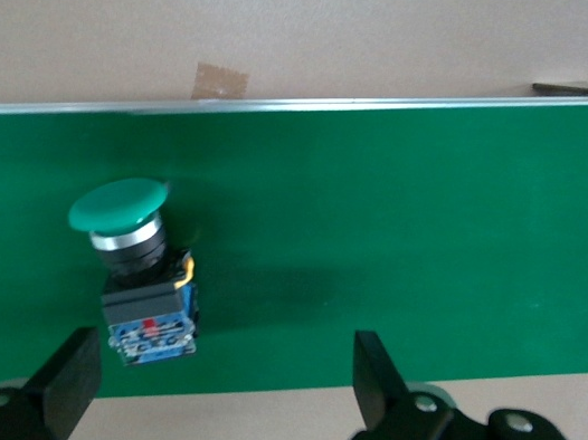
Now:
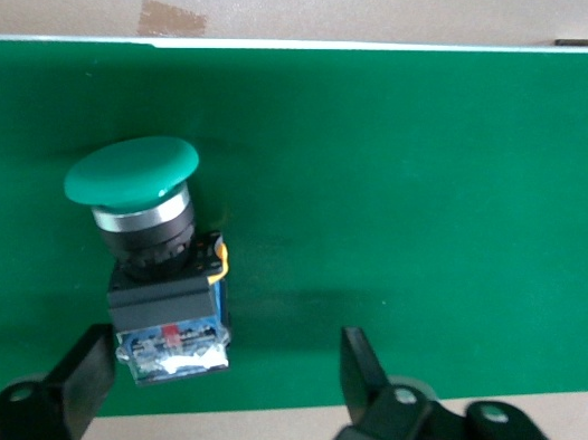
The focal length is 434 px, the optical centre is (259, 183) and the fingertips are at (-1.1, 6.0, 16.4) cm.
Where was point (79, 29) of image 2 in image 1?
[148, 87]
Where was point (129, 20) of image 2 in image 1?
[187, 79]
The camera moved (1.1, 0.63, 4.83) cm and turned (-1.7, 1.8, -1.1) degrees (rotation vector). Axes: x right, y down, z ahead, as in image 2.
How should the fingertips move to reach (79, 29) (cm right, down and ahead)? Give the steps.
Same point in image 1: (148, 87)
Lens distortion: small
Without the rotation = (148, 87) rotated by (1.7, -1.8, 1.1) degrees = (135, 70)
Shift in x = 135 − 79 = 56 px
Pixels from centre = 135 − 259 = -124 px
Depth = (focal length × move right − pixels from centre × move ahead) ÷ shift = (434 × 1.1 − (-124) × 4.83) ÷ 56 = (477.4 − (-598.92)) ÷ 56 = 1076.32 ÷ 56 = 19.2 cm
Right of the camera = (x − centre x) × depth ÷ focal length = (79 − 259) × 19.2 ÷ 434 = -8.0 cm
Down from the camera = (y − centre y) × depth ÷ focal length = (29 − 183) × 19.2 ÷ 434 = -6.8 cm
Offset = (right, down, depth) − fingertips = (-8.0, -6.8, 19.2) − (-1.1, 6.0, 16.4) = (-6.9, -12.8, 2.8) cm
Would the fingertips close on that exact spot? no
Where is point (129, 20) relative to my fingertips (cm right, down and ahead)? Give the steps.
Same point in image 1: (187, 79)
Lens distortion: small
Without the rotation = (187, 79) rotated by (1.7, -1.8, 1.1) degrees = (174, 63)
Shift in x = 174 − 129 = 45 px
Pixels from centre = 174 − 259 = -85 px
Depth = (focal length × move right − pixels from centre × move ahead) ÷ shift = (434 × 1.1 − (-85) × 4.83) ÷ 45 = (477.4 − (-410.55)) ÷ 45 = 887.95 ÷ 45 = 19.7 cm
Right of the camera = (x − centre x) × depth ÷ focal length = (129 − 259) × 19.7 ÷ 434 = -5.9 cm
Down from the camera = (y − centre y) × depth ÷ focal length = (20 − 183) × 19.7 ÷ 434 = -7.4 cm
Offset = (right, down, depth) − fingertips = (-5.9, -7.4, 19.7) − (-1.1, 6.0, 16.4) = (-4.8, -13.4, 3.3) cm
Would the fingertips close on that exact spot? no
